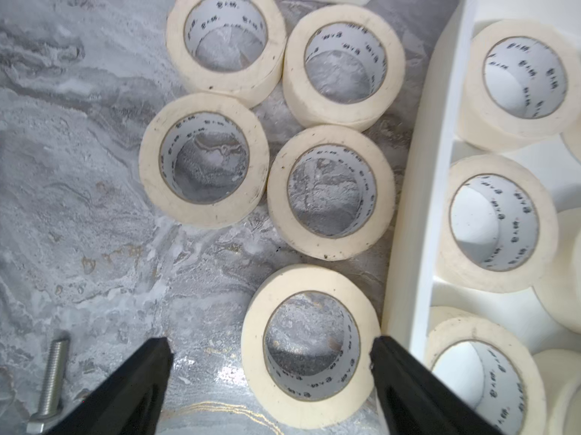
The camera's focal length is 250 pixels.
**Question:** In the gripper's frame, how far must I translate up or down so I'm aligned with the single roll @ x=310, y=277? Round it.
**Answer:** Move 6 cm down.

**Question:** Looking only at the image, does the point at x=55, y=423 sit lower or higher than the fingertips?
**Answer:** In the image, the point at x=55, y=423 appears lower than the fingertips.

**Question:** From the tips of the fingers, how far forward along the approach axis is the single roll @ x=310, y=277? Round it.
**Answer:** The single roll @ x=310, y=277: 10 cm.

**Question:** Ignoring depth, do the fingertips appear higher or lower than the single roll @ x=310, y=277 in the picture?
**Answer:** In the picture, the fingertips appear lower than the single roll @ x=310, y=277.

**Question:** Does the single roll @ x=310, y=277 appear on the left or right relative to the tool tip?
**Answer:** Looks like right.

